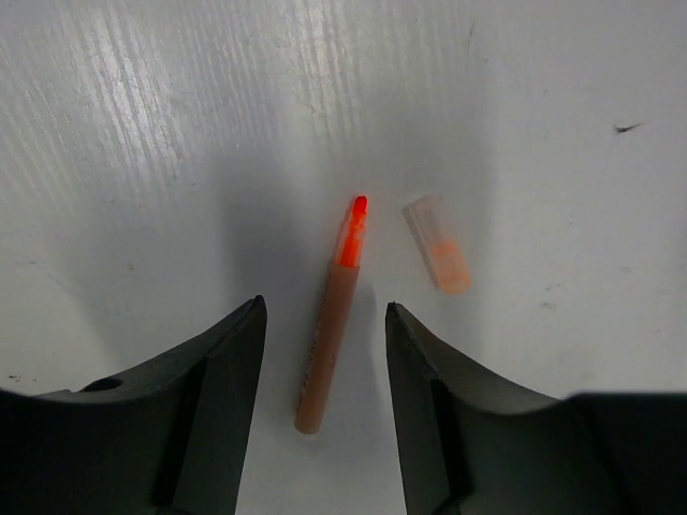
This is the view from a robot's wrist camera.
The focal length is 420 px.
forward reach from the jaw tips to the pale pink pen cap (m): 0.033
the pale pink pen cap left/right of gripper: right
